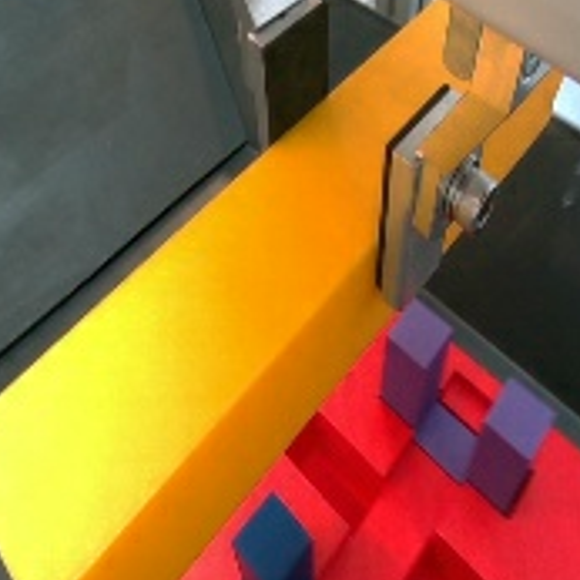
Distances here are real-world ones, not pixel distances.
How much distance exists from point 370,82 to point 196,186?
16.86 inches

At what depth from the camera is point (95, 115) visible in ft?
1.698

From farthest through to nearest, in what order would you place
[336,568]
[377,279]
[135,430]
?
1. [336,568]
2. [377,279]
3. [135,430]

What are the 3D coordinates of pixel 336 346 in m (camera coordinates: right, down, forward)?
(0.012, 0.011, 0.131)

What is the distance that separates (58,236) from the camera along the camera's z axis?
1.623 ft

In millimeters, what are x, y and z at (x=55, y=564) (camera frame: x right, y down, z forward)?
(-41, 36, 91)

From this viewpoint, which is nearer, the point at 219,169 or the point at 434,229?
the point at 434,229

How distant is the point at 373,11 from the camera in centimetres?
42.0

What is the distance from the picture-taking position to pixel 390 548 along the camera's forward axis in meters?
0.322

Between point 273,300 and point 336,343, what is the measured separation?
2.2 cm

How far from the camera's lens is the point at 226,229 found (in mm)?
129

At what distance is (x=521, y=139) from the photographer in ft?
0.566

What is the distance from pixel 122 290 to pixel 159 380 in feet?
0.071

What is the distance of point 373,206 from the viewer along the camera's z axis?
0.130 metres

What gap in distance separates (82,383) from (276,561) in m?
0.175

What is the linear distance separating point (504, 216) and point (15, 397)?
352mm

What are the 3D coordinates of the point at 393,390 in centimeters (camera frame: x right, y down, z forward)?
(7.0, 5.1, 34.5)

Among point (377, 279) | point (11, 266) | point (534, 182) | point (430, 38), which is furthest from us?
point (11, 266)

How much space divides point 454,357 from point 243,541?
19.2cm

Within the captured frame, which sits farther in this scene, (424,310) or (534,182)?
(534,182)

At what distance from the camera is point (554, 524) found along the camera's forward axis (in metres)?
0.310

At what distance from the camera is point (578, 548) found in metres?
0.302
